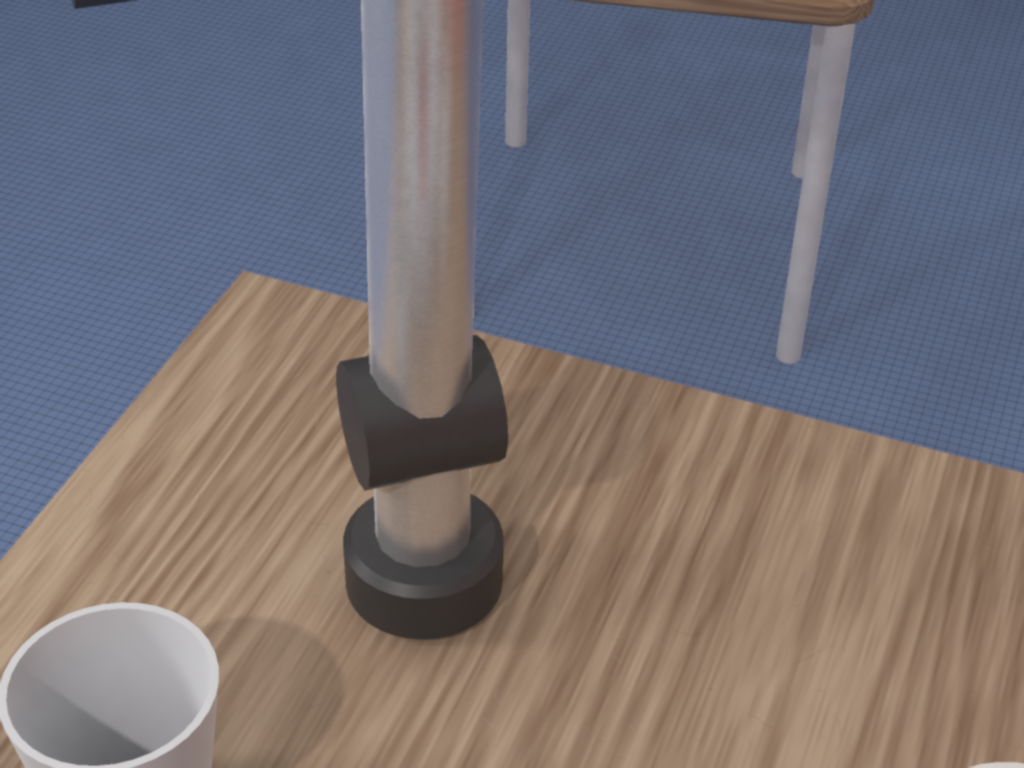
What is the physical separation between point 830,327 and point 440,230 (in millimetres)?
1457

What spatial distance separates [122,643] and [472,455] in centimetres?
16.0

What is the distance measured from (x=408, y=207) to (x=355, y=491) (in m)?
0.25

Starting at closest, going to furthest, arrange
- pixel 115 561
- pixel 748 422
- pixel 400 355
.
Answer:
pixel 400 355 → pixel 115 561 → pixel 748 422

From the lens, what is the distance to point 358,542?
0.79 meters

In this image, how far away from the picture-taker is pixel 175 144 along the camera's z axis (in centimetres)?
231.6

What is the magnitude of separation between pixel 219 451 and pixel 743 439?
0.869 ft

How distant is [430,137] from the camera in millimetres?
618

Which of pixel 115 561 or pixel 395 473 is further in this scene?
pixel 115 561

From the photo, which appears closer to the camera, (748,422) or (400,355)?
(400,355)

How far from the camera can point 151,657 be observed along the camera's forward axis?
699 mm

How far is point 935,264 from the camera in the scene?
2.15 meters

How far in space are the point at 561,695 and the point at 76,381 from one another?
51.06 inches

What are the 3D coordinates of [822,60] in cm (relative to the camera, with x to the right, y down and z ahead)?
(31.0, -32.3, 175.4)

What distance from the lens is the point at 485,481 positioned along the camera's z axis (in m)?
0.87

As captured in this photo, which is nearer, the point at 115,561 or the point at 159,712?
the point at 159,712

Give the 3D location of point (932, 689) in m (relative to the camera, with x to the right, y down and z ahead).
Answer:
(0.185, 0.134, 0.773)

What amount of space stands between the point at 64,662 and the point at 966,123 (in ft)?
6.35

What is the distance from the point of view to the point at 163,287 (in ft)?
6.84

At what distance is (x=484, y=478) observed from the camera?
0.87m

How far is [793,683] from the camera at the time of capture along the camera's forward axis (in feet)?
2.54

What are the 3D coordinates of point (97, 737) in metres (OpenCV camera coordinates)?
(-0.169, 0.144, 0.716)

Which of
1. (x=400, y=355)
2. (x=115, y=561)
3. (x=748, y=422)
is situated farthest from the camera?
(x=748, y=422)
